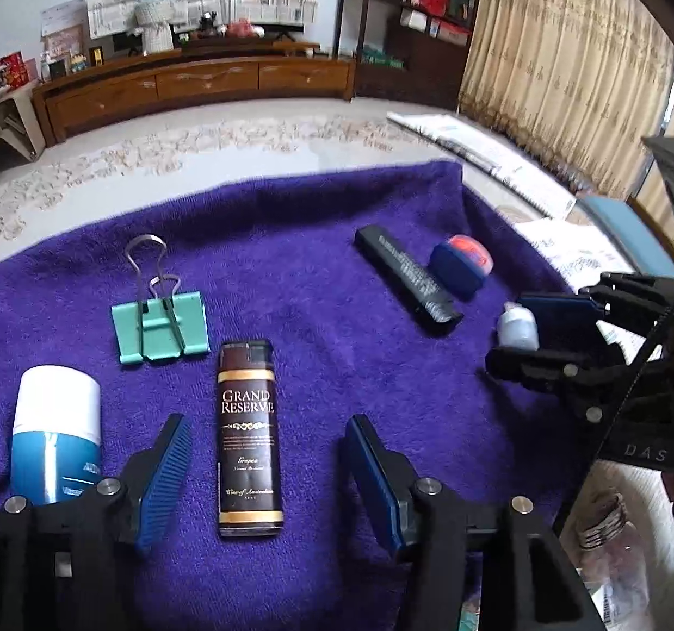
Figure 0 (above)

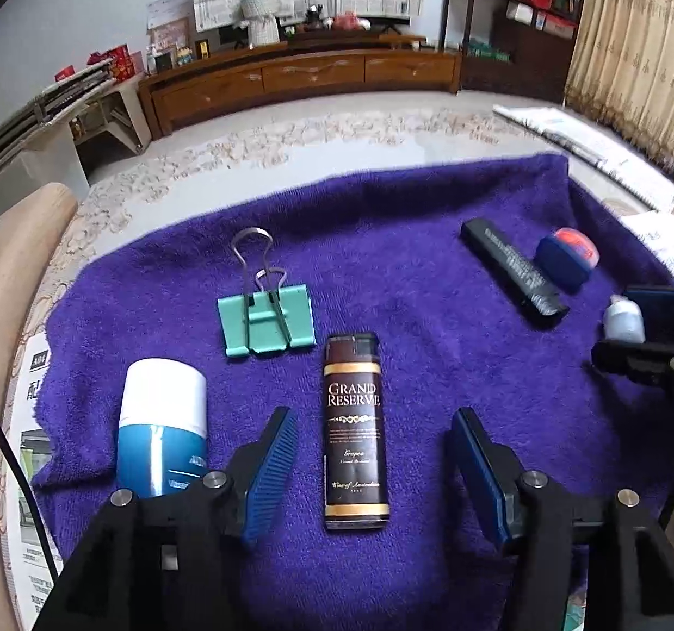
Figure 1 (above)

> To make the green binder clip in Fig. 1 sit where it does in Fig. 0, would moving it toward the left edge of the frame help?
yes
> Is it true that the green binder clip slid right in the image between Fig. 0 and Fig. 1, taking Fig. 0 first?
yes
